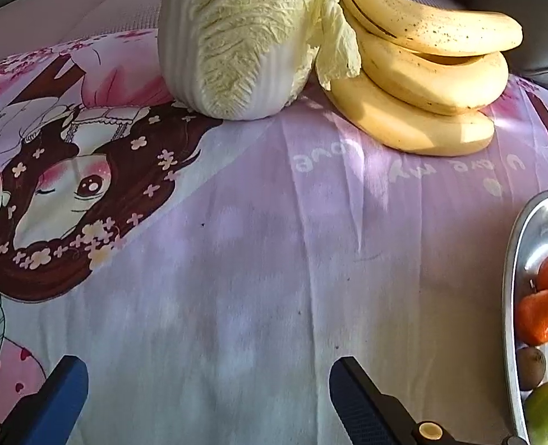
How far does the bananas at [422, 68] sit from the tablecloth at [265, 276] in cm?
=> 18
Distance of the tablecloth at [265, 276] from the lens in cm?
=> 19
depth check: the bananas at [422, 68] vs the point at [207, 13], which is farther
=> bananas at [422, 68]
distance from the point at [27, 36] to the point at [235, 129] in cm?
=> 61
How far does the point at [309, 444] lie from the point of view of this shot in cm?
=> 14
